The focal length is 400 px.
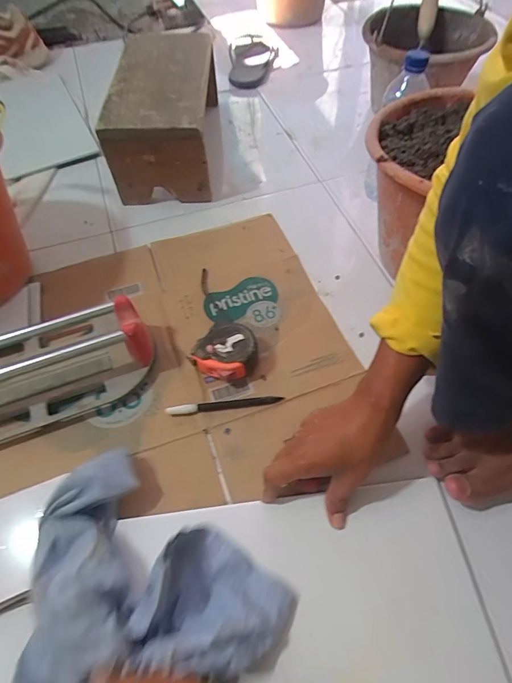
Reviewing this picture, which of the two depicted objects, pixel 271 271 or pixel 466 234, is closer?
pixel 466 234

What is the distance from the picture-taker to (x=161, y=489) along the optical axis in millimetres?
467

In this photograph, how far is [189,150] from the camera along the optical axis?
26.74 inches

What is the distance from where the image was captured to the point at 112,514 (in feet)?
1.441

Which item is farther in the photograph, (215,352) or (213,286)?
(213,286)

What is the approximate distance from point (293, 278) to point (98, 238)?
0.364 m

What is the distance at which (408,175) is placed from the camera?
468 millimetres

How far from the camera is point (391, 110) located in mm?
561

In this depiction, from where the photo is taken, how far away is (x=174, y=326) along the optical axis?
23.26 inches

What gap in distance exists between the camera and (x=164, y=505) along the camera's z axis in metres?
0.458

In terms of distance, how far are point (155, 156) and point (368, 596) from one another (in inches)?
27.37

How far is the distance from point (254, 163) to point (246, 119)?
7.34 inches

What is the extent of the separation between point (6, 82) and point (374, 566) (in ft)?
4.368

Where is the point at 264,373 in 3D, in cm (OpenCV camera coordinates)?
(1.1, 4.3, 54.6)

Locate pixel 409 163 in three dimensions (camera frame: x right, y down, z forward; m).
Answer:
(0.198, -0.230, 0.517)

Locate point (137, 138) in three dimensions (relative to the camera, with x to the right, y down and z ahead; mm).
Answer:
(-191, -328, 647)

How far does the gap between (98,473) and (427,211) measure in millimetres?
421

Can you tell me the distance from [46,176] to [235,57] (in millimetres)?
596

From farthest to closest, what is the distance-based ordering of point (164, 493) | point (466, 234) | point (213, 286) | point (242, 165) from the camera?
1. point (242, 165)
2. point (213, 286)
3. point (164, 493)
4. point (466, 234)

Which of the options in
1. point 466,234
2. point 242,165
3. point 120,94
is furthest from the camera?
point 242,165

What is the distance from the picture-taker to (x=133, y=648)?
35.1cm

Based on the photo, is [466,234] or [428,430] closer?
[466,234]

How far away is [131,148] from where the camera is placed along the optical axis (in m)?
0.661
